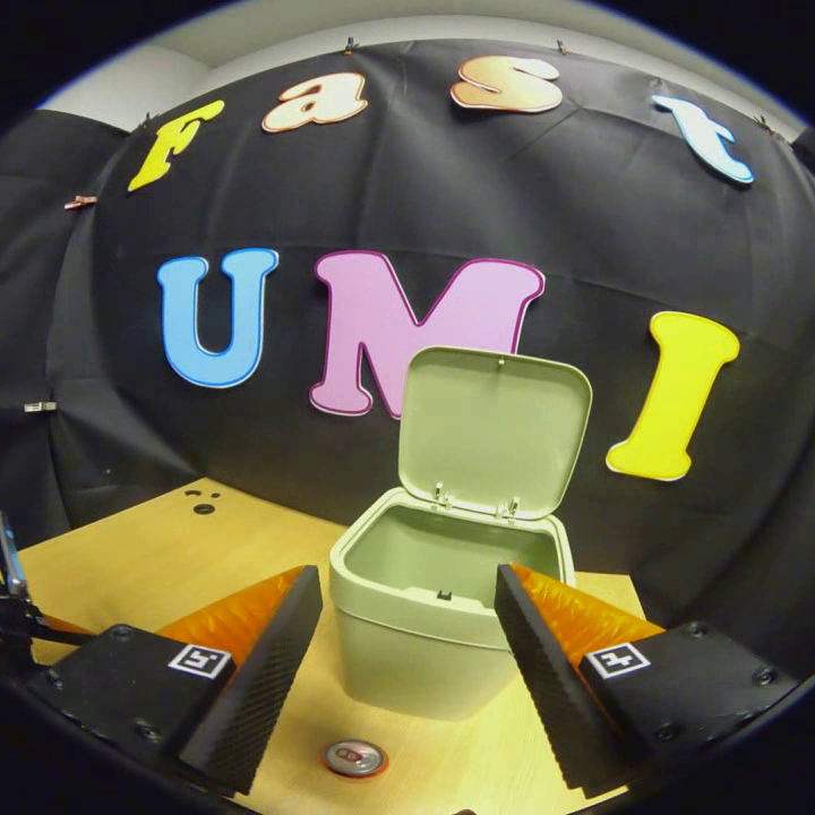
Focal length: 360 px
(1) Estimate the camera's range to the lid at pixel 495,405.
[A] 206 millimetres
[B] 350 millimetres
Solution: [B] 350 millimetres
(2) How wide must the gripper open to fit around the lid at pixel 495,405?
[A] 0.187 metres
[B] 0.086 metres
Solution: [A] 0.187 metres
